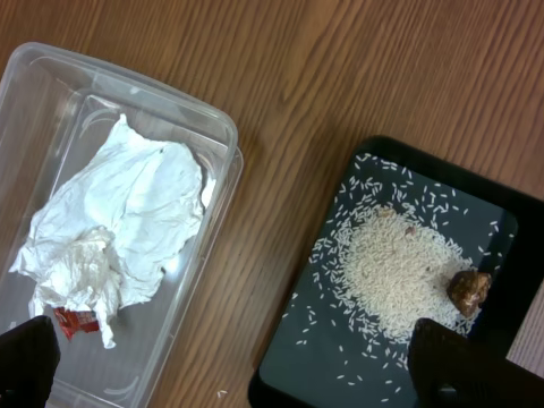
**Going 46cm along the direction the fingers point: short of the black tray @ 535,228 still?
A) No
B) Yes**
A

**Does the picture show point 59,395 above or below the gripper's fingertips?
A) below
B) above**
A

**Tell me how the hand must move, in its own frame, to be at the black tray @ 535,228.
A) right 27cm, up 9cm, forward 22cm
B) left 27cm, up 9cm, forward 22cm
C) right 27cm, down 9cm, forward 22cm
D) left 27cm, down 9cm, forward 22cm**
C

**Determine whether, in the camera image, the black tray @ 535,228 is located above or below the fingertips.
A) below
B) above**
B

